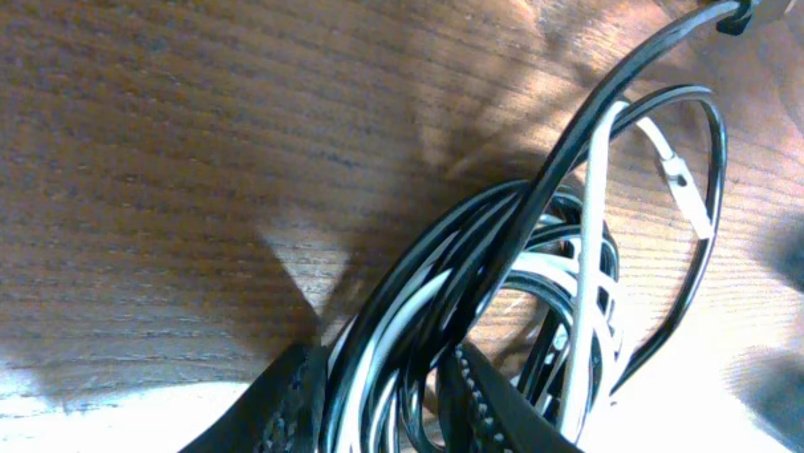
> Does the TCP fall short of the plug after 4 centimeters along its heading? (yes/no)
Yes.
> What move in the plane normal to the approach direction makes the tool tip face the plug head-on?
Right: 11.1 centimeters and up: 7.2 centimeters.
